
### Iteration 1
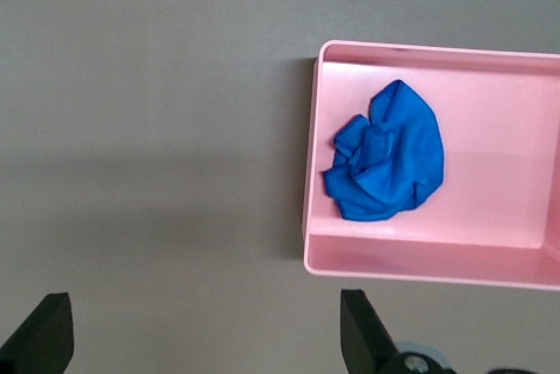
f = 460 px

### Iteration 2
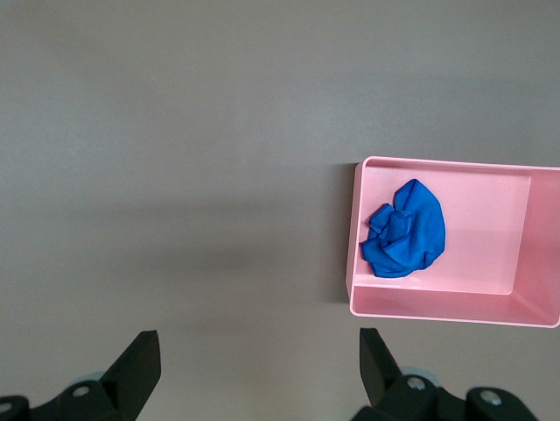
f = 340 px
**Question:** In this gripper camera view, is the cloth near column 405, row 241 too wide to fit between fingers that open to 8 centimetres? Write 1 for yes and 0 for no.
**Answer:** 1

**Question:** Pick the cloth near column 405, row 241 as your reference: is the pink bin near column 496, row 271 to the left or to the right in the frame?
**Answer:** right

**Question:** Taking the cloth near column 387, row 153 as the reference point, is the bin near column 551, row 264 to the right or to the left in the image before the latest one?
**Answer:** right

